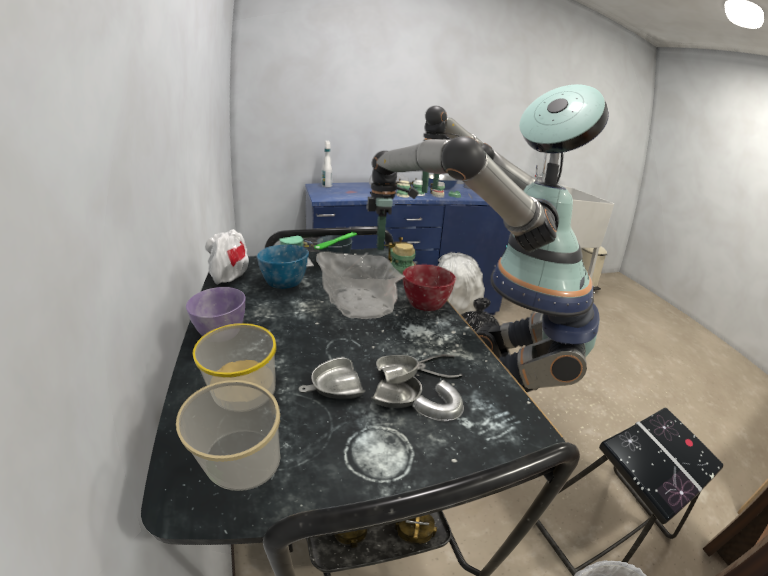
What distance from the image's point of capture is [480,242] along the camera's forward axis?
204.2 centimetres

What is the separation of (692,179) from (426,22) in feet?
8.658

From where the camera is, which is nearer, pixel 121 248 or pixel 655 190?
pixel 121 248

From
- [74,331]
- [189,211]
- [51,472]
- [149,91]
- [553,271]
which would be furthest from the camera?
[189,211]

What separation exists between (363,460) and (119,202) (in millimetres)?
598

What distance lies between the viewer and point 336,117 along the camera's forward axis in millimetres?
1982

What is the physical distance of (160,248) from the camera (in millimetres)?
748

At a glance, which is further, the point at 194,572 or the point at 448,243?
the point at 448,243

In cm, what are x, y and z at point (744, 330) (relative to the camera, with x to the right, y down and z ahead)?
(298.6, 35.2, 188.4)

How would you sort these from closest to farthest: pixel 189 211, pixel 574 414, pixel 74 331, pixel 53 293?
1. pixel 53 293
2. pixel 74 331
3. pixel 189 211
4. pixel 574 414

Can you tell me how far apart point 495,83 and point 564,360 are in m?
2.007

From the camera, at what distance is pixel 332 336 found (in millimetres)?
683

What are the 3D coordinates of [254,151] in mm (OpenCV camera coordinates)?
(-771, -813, 1939)

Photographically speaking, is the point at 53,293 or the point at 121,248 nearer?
the point at 53,293

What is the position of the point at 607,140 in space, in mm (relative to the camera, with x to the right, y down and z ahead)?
(1969, -1300, 2553)

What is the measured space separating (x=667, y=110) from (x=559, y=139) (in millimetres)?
2992

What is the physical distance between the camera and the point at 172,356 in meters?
0.775

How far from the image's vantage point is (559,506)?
108.0 centimetres

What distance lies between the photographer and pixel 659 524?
895 mm

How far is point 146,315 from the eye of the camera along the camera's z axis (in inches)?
25.04

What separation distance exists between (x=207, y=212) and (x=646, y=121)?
3740 mm

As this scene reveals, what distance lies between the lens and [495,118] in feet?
7.339

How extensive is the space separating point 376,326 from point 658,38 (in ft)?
12.034
